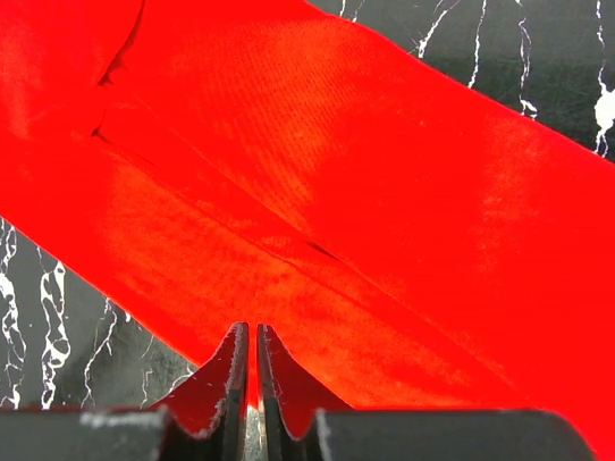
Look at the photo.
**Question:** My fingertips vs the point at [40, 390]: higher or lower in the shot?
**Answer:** higher

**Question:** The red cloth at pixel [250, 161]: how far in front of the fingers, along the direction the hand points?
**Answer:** 15.9cm

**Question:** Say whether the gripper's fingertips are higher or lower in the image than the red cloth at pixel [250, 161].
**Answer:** lower

